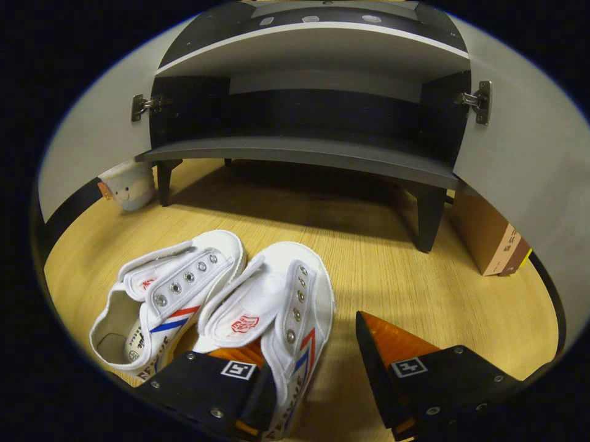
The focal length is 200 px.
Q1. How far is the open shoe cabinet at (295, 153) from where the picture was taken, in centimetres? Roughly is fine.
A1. Around 21 centimeters

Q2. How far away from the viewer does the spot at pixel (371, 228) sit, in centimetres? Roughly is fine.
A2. Around 29 centimeters

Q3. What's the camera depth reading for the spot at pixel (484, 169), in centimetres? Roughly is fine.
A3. Around 11 centimeters

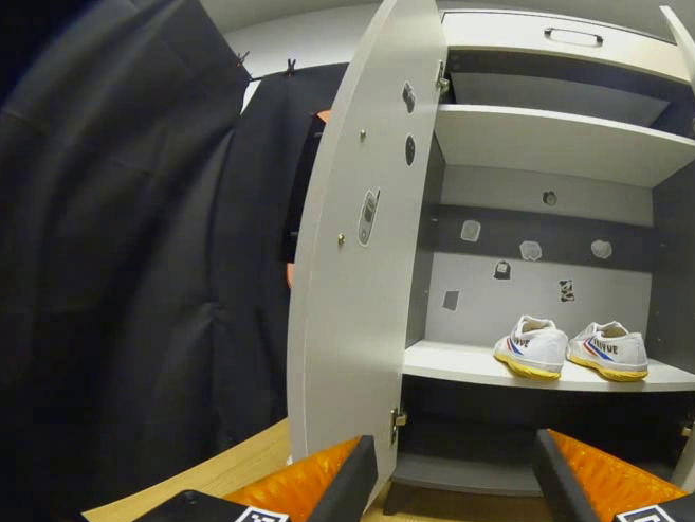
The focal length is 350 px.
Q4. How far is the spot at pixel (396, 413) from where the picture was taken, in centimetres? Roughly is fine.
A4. Around 40 centimeters

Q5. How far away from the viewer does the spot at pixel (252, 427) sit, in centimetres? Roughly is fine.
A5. Around 94 centimeters

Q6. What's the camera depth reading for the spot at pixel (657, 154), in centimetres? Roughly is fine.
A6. Around 37 centimeters

